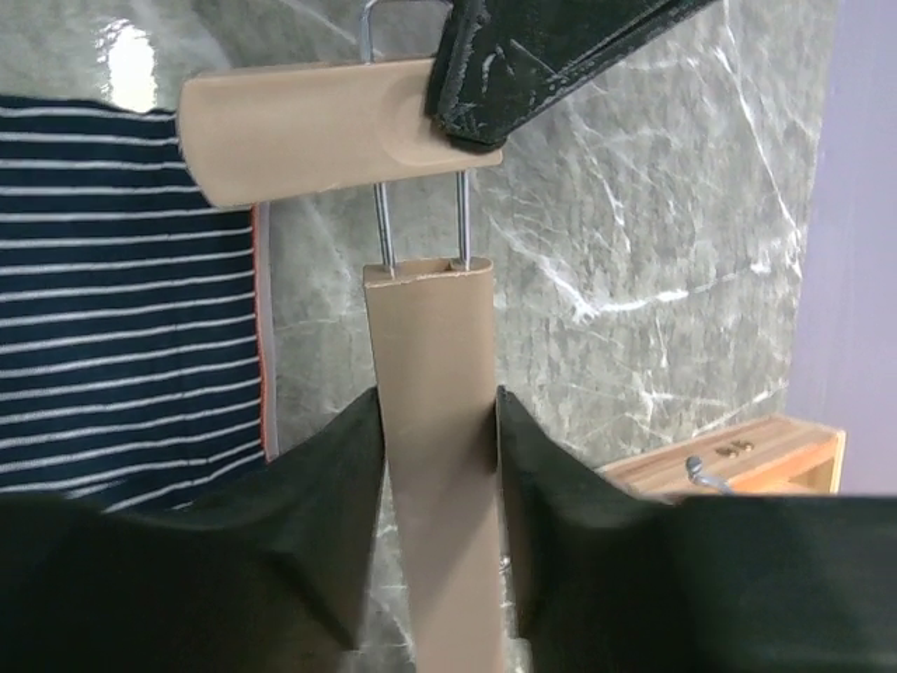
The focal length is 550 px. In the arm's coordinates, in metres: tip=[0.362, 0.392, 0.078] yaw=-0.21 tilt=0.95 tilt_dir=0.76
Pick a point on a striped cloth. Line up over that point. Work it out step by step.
Striped cloth: pixel (132, 370)
Going straight down, the gripper lands at: (439, 401)
Gap right in the image ~ -0.065 m
Gap up in the image ~ 0.008 m
Image right, in the arm's axes = (cos(yaw), sin(yaw)) = (cos(-0.21), sin(-0.21)) = (0.978, -0.208)
Image up, in the arm's axes = (-sin(yaw), cos(yaw)) = (0.208, 0.978)
Move = gap right * image right + gap up * image up = -0.065 * (0.978, -0.208) + 0.008 * (0.208, 0.978) = (-0.062, 0.021) m
Goal = tip + move = (0.362, 0.392) + (-0.062, 0.021) = (0.300, 0.413) m
Distance to move = sqrt((-0.062)**2 + 0.021**2) = 0.065 m
Lined up to begin with (within 0.02 m)? 0.065 >= 0.02, so no
